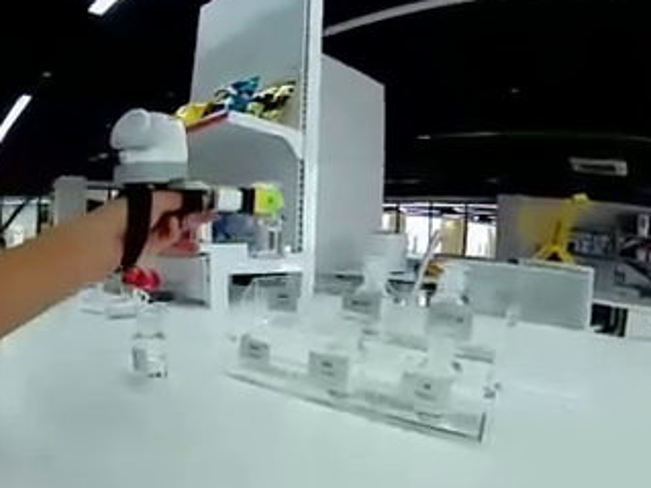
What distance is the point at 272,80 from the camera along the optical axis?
4.734 feet

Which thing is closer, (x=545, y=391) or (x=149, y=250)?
(x=149, y=250)

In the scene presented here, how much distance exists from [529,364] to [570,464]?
354 millimetres

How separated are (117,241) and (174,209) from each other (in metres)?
0.06

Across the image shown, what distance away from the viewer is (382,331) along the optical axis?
43.9 cm

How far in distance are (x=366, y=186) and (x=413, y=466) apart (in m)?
3.49

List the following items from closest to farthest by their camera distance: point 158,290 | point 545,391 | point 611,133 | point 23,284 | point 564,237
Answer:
point 23,284 < point 545,391 < point 158,290 < point 564,237 < point 611,133

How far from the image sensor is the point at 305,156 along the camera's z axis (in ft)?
4.42

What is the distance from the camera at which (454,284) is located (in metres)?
0.44

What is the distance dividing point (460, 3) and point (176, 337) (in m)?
2.98

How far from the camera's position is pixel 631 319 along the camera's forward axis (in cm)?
184.8

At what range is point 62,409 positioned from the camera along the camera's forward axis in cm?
36.0

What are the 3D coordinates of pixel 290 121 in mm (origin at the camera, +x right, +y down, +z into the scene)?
(-107, -403, 1367)

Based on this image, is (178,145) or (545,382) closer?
(178,145)

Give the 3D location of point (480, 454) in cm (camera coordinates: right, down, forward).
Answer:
(13.5, 17.1, 31.5)

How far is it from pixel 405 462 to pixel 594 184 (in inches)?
250.28

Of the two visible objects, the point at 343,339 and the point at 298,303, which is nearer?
the point at 343,339

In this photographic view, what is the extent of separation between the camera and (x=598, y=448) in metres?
0.31

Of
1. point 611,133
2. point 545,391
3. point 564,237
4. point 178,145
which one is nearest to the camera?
point 178,145

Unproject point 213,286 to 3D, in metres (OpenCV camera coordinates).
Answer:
(-0.290, 0.107, 1.088)

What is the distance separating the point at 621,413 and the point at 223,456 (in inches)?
17.72

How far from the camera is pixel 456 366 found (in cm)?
38.0

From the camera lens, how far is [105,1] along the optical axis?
7.327 ft
